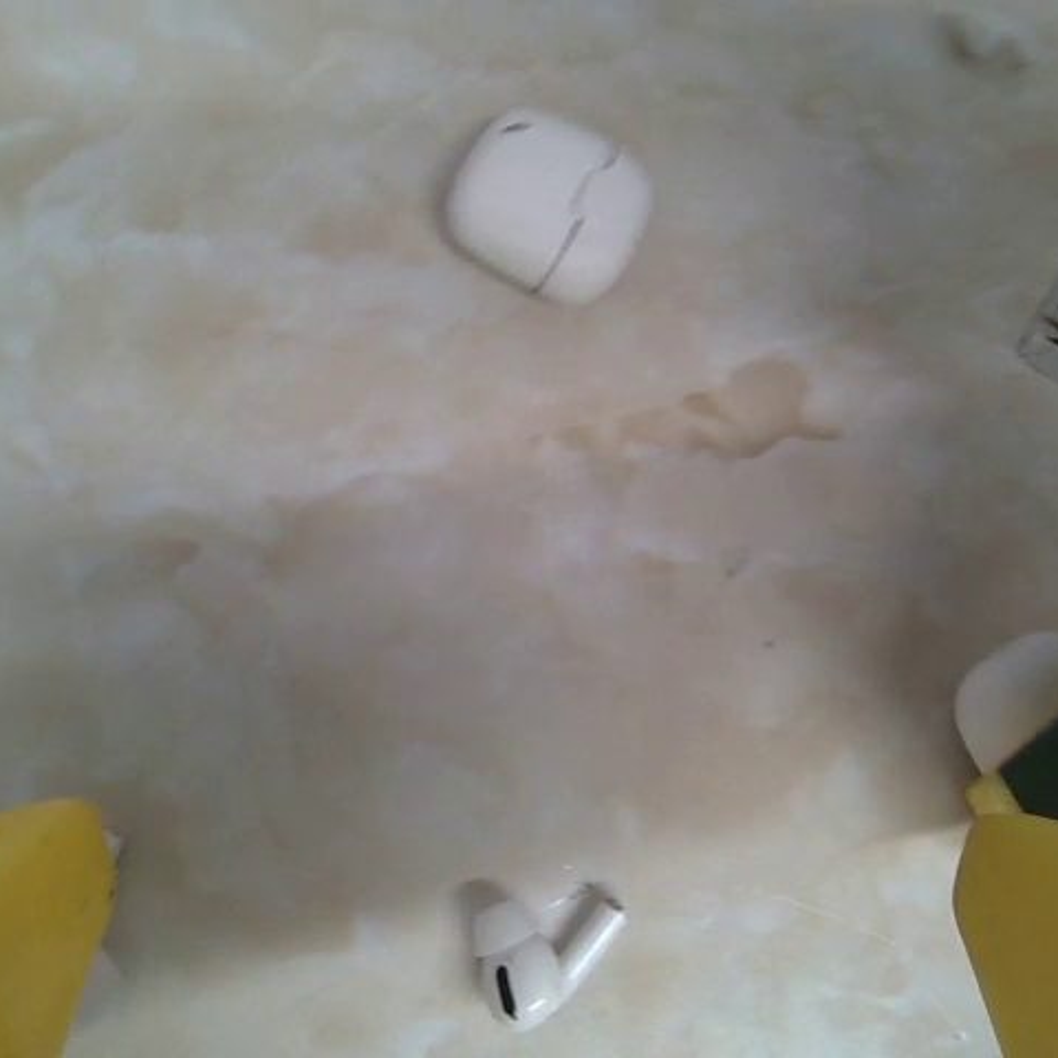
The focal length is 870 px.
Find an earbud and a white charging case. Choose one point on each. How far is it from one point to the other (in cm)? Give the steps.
Earbud: at (530, 979), depth ~ 16.0 cm
White charging case: at (549, 199), depth ~ 20.4 cm
Gap across the image ~ 16.2 cm
Depth gap = 20.4 - 16.0 = 4.4 cm
Distance = sqrt(gap across the image**2 + depth gap**2) = sqrt(16.2**2 + 4.4**2) = 16.8 cm
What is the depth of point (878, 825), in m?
0.202
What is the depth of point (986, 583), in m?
0.231
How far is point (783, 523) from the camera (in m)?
0.220
